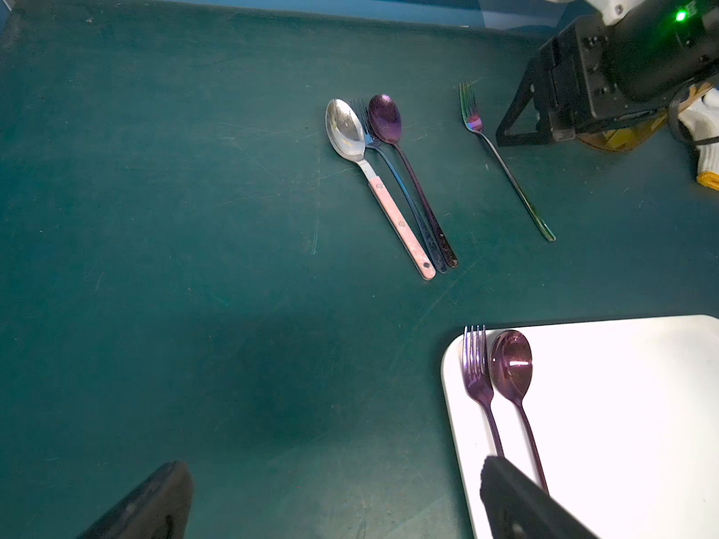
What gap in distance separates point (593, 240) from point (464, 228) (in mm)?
145

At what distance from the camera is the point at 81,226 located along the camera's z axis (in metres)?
0.252

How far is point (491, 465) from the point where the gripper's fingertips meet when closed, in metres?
0.045

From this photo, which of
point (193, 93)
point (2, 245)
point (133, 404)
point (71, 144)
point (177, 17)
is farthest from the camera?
point (177, 17)

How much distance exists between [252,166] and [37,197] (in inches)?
7.57

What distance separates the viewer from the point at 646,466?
0.253 m

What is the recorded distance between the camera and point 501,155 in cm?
37.6

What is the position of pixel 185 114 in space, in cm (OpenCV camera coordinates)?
(-19.0, -15.7, 32.3)

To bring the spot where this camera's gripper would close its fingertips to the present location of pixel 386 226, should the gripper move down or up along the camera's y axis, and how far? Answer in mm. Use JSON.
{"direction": "up", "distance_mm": 95}

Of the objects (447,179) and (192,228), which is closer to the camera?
(192,228)

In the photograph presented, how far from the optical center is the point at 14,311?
21.5cm

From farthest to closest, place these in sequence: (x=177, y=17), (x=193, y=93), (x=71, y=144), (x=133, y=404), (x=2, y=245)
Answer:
(x=177, y=17)
(x=193, y=93)
(x=71, y=144)
(x=2, y=245)
(x=133, y=404)

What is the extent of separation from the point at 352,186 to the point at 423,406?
0.208 meters

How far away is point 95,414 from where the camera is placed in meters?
0.197

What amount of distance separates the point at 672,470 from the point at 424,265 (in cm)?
25.0

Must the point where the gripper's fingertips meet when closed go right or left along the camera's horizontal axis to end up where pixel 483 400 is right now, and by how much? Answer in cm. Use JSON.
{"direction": "right", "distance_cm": 10.6}

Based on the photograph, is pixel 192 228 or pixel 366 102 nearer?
pixel 192 228

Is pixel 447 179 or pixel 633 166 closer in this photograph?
pixel 447 179

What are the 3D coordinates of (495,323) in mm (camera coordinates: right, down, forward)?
(123, 48, 284)

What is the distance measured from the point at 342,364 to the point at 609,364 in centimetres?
24.2

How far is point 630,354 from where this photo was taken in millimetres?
293

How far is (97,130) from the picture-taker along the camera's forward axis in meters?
0.295

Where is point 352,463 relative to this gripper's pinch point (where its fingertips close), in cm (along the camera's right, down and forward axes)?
(0.1, 7.8, 12.3)

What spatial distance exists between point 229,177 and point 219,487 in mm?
252

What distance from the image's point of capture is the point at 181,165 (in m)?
0.296

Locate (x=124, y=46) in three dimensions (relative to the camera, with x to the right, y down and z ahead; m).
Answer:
(-0.278, -0.245, 0.349)

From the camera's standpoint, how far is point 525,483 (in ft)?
0.257
